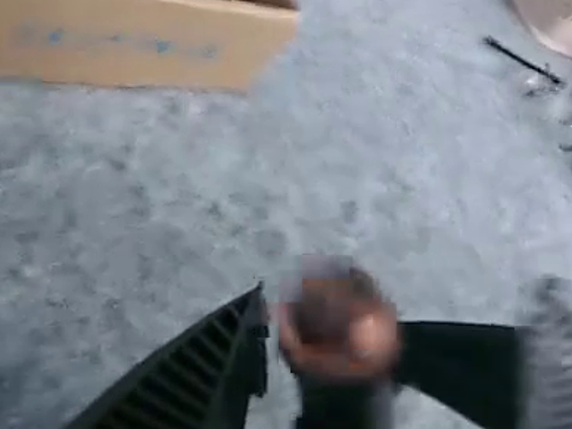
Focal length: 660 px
1. Which is nearer in depth, the spot at (x=77, y=286) or the spot at (x=549, y=356)?
the spot at (x=549, y=356)
2. How far away from the viewer does the spot at (x=468, y=266) sit (centimetres)?
approx. 34 cm
3. Determine the additional camera distance of the spot at (x=257, y=128) over the spot at (x=62, y=89). Use centimetres.
approx. 5 cm
4. From the camera, how far is the spot at (x=121, y=297) (centimetres)?
approx. 22 cm
5. the depth at the spot at (x=310, y=320) (centimetres)?
approx. 12 cm
6. How long would a straight line from the spot at (x=468, y=266) to the spot at (x=77, y=286) be (centimetres)?
approx. 20 cm
